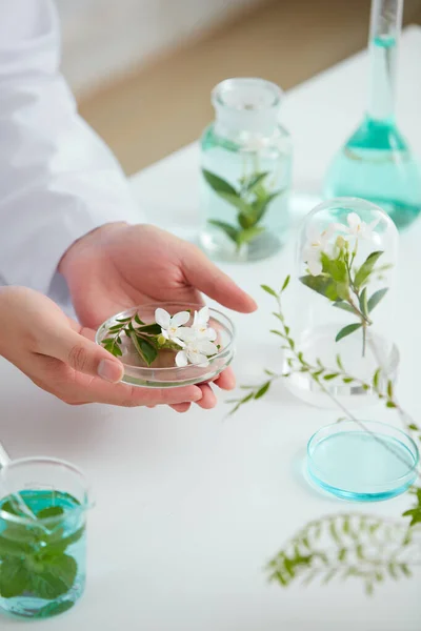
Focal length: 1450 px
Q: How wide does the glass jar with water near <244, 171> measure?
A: 7.0 centimetres.
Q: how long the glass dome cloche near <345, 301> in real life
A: 14.4 centimetres.
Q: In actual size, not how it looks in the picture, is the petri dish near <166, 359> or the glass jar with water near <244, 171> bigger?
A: The glass jar with water.
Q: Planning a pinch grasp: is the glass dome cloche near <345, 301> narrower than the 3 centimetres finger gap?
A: No.
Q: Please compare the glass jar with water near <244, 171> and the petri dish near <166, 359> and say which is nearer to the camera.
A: The petri dish.
